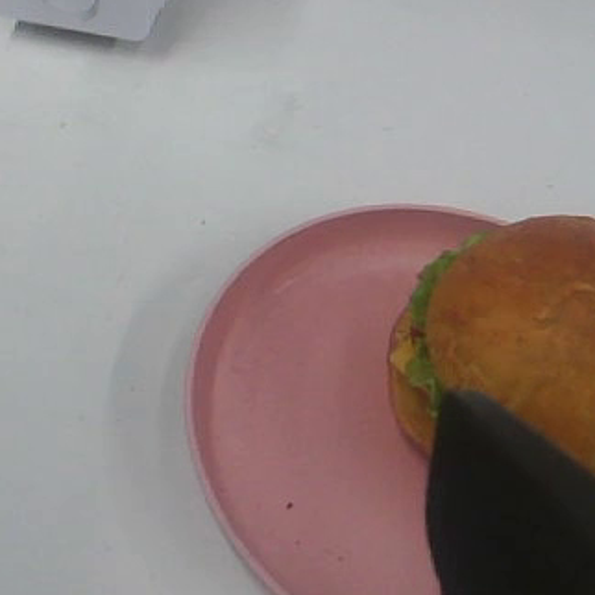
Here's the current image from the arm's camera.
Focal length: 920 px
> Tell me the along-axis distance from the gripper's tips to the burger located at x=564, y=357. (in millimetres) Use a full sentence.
Along where the gripper points, the separation between its tips and the burger located at x=564, y=357 is 150 millimetres.
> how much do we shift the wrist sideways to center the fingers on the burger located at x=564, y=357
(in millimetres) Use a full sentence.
The TCP must translate sideways to align with the burger located at x=564, y=357, by 124 millimetres to the right.
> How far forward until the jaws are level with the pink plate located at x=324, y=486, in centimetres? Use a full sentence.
Along the tool axis, the pink plate located at x=324, y=486 sits beyond the tool tip by 19.9 centimetres.
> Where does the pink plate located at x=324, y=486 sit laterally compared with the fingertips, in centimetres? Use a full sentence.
The side offset from the fingertips to the pink plate located at x=324, y=486 works out to 6.2 centimetres to the right.
